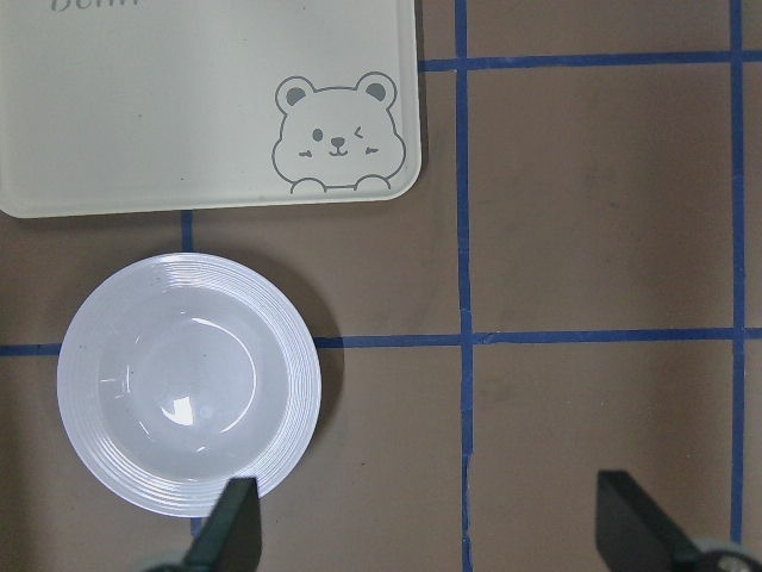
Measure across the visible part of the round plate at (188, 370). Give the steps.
Actual size: about 22.3 cm
Edges: (66, 427), (311, 338)
Apparent size = sqrt((311 - 66)^2 + (427 - 338)^2) = 261 px
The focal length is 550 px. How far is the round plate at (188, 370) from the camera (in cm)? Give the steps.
Distance = focal length * actual size / apparent size = 550 * 22.3 / 261 = 47.0 cm
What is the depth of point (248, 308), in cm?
46.3
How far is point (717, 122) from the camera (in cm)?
46.7
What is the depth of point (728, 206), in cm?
46.9
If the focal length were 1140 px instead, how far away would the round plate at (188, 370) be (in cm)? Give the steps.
Distance = focal length * actual size / apparent size = 1140 * 22.3 / 261 = 97.4 cm
